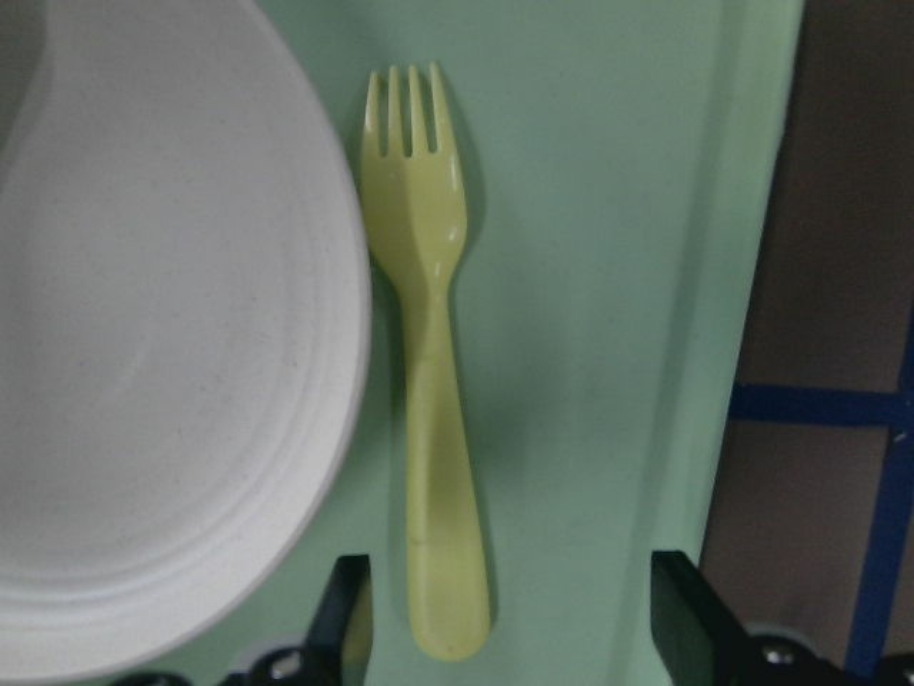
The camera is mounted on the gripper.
Forward gap along the tool axis between gripper tips and the rectangular mint-green tray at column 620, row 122, in m? Roughly is fine.
0.02
If I'm the end effector, what's the offset to the plate at column 186, row 263 from my fingertips, in m? Roughly is fine.
left: 0.08, then up: 0.08, then forward: 0.02
by how far is the fork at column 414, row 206 above or below the gripper axis in the wrist cam image
Give it in m. Roughly is fine.
up: 0.09
How far forward along the tool axis does the fork sit relative to the gripper's fingertips, in m? Roughly is fine.
0.02
